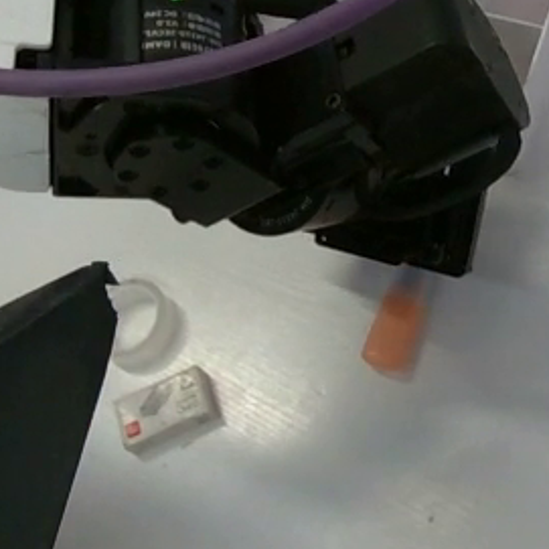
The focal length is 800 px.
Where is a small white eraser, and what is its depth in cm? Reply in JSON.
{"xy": [169, 410], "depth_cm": 45.4}
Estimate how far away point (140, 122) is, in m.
0.235
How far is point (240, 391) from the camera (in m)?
0.468
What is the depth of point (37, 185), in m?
0.254
